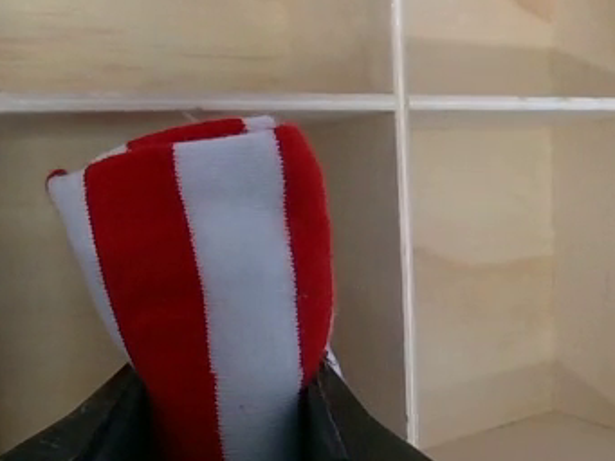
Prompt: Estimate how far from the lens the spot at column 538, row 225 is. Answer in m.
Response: 0.258 meters

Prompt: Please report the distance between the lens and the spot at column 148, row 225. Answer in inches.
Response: 4.2 inches

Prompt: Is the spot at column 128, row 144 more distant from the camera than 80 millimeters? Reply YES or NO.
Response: YES

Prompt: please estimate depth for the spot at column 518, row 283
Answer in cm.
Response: 25.4 centimeters

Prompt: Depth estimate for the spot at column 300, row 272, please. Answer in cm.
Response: 11.3 centimeters

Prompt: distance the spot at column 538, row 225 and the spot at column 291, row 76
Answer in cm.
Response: 11.2 centimeters

